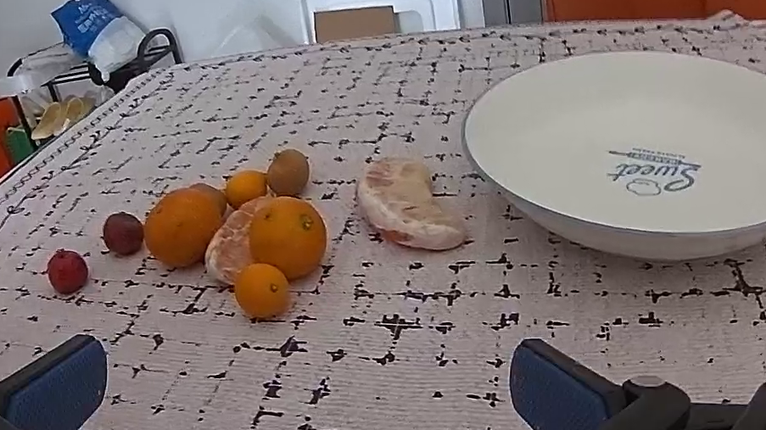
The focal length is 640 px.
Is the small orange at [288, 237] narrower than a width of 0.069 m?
Yes

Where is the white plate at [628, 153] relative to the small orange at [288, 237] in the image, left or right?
right

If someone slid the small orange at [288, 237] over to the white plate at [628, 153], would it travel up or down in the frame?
up

